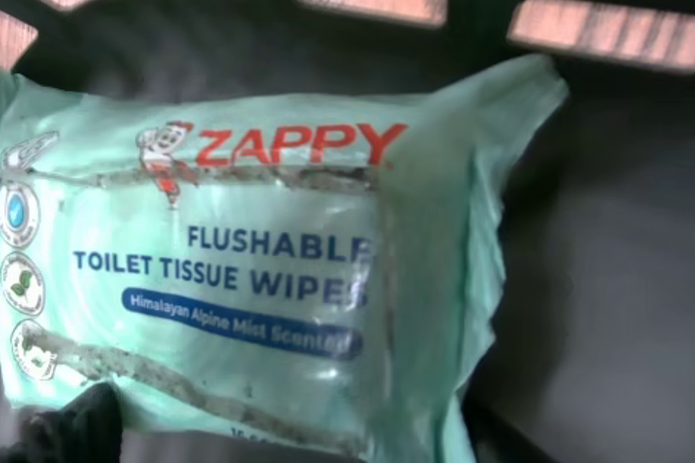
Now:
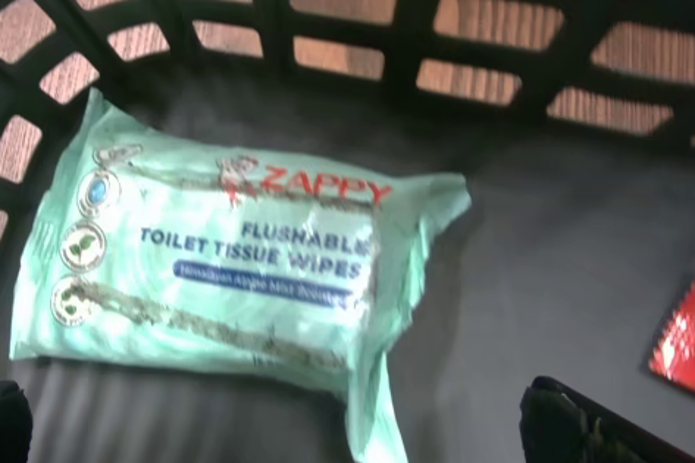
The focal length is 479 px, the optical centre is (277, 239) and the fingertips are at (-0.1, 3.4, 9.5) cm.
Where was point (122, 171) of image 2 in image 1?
[35, 177]
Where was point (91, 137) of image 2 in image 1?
[1, 134]
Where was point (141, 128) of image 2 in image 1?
[68, 103]
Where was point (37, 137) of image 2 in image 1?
out of view
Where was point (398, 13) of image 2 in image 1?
out of view
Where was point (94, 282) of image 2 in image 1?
[43, 333]
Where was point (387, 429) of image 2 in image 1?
out of view
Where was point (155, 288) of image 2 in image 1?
[108, 329]
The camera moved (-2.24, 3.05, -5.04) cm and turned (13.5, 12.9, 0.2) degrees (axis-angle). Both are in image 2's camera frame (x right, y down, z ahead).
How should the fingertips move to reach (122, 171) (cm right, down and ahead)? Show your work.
In image 1: (35, 177)
Lens distortion: small
With the camera's turn undone = (35, 177) rotated by (-13.5, -12.9, -0.2) degrees = (-120, 291)
Parallax in x = -120 - 122 = -242 px
Pixels from centre = -120 - 277 = -397 px
Depth = (focal length · move right - pixels from centre · move ahead) / parallax = (479 · (-2.24) - (-397) · (-5.04)) / (-242) = (-1072.96 - 2000.88) / (-242) = -3073.84 / (-242) = 12.7 cm
Right of the camera = (x - centre x) · depth / focal length = (122 - 277) · 12.7 / 479 = -4.1 cm
Down from the camera = (y - centre y) · depth / focal length = (171 - 239) · 12.7 / 479 = -1.8 cm
Offset = (right, down, depth) - fingertips = (-4.1, -1.8, 12.7) - (-0.1, 3.4, 9.5) = (-4.0, -5.2, 3.2) cm
Between the fingers? no
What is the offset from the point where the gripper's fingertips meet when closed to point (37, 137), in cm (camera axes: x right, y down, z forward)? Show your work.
In image 1: out of view, so can't triangulate
Estimated depth ≈ 15.1 cm
Right of the camera = (x - centre x) · depth / focal length = (37 - 277) · 15.1 / 479 = -7.6 cm
Down from the camera = (y - centre y) · depth / focal length = (137 - 239) · 15.1 / 479 = -3.2 cm
Offset = (right, down, depth) - fingertips = (-7.6, -3.2, 15.1) - (-0.1, 3.4, 9.5) = (-7.5, -6.6, 5.6) cm
Between the fingers? no
